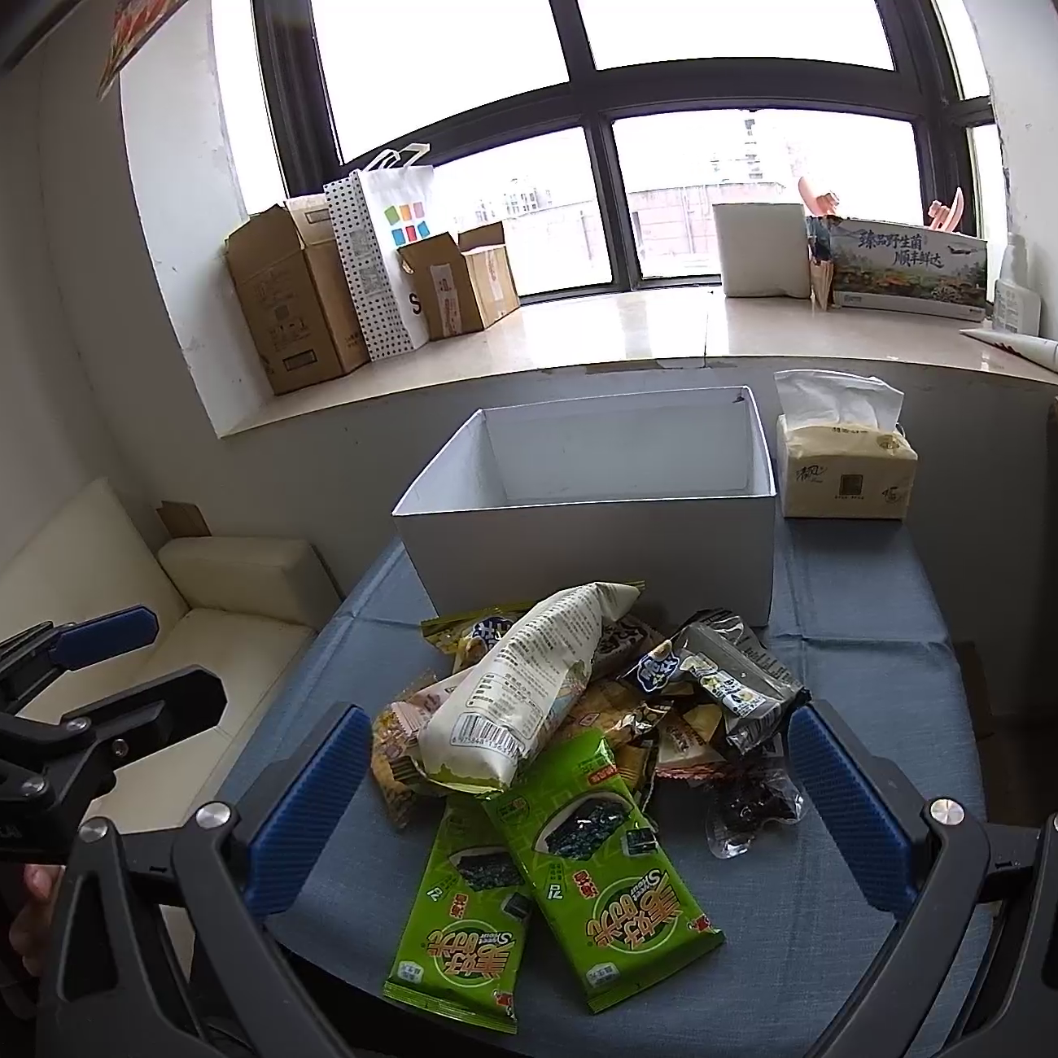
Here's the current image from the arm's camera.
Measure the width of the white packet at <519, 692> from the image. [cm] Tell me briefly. roughly 4.9 centimetres
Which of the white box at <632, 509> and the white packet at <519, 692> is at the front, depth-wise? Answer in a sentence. The white packet is closer.
